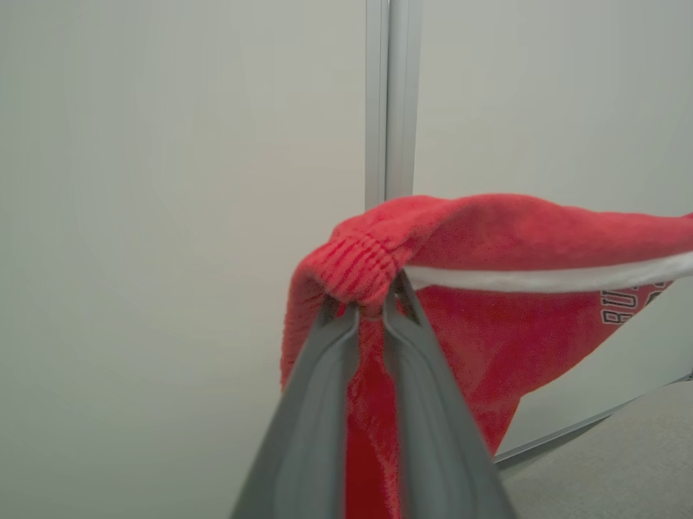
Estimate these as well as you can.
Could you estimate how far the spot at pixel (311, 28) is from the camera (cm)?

It's 36.5 centimetres away.

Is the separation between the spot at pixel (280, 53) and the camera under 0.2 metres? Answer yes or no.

No.

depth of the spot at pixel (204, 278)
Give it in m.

It's about 0.407 metres away.

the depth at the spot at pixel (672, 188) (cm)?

Around 61.1 centimetres.

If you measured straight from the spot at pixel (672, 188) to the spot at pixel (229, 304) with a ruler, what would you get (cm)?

80.0 centimetres or so.

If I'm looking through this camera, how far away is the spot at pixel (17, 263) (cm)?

About 35.2 centimetres from the camera.

